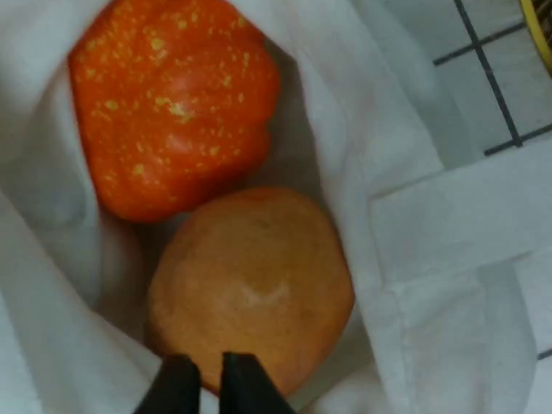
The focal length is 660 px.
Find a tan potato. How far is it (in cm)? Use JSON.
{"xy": [254, 284], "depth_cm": 18.4}
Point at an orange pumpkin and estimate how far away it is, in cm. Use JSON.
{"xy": [170, 93], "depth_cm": 20.0}
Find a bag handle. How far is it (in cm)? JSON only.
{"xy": [497, 203], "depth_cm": 16.2}
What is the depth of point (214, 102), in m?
0.200
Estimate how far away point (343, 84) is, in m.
0.179
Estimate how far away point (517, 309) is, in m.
0.181
